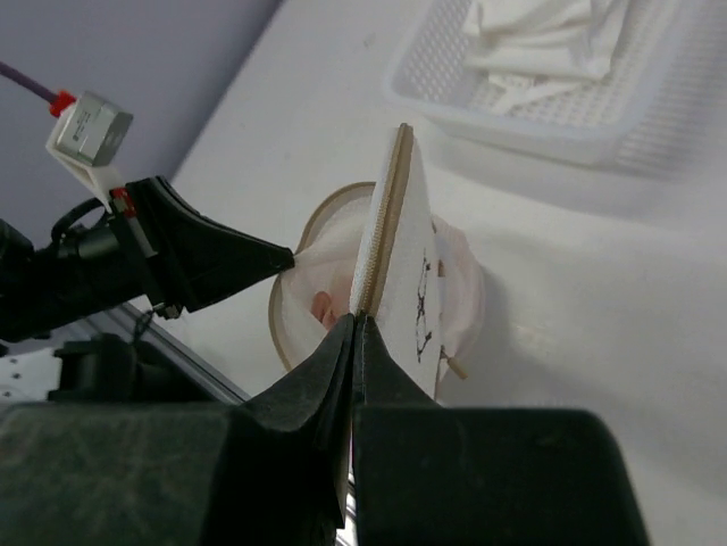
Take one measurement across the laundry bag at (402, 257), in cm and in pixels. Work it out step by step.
Actual size ≈ 15.4 cm
Edges: (301, 239), (481, 272)
Size in the image = √((481 - 301)² + (272 - 239)²) = 183 px
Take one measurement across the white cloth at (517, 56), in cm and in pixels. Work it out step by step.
Actual size ≈ 16.2 cm
Edges: (466, 56), (611, 56)
Size in the image = 611 - 466 = 145 px
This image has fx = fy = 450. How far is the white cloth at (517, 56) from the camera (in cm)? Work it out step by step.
Depth = focal length · actual size / size in the image = 450 · 16.2 / 145 = 50.3 cm
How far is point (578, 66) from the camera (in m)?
0.485
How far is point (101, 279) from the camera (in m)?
0.312
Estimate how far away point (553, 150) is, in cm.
45.2
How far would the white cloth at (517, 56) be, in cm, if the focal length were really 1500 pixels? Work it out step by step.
Depth = focal length · actual size / size in the image = 1500 · 16.2 / 145 = 167.6 cm
